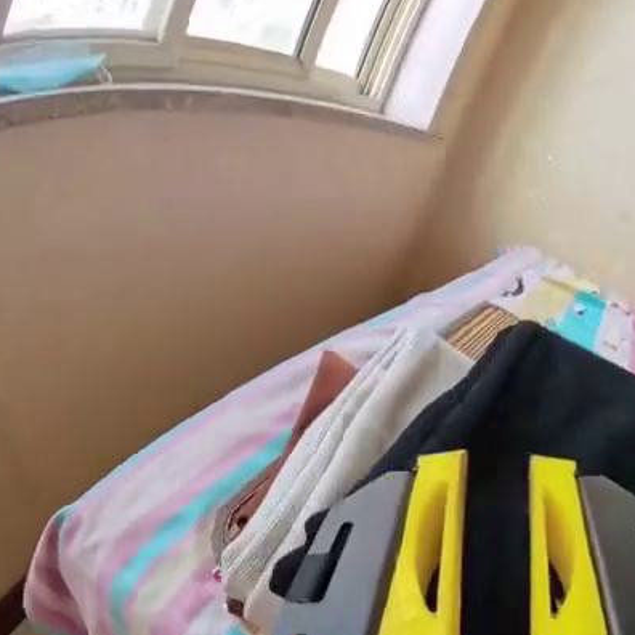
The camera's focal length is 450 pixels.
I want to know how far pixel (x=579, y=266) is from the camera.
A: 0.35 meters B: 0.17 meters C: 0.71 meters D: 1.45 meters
D: 1.45 meters

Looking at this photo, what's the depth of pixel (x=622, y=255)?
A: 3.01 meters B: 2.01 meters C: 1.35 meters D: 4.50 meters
C: 1.35 meters

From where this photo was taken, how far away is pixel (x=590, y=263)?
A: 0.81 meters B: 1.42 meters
B: 1.42 meters

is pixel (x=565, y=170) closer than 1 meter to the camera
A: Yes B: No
B: No

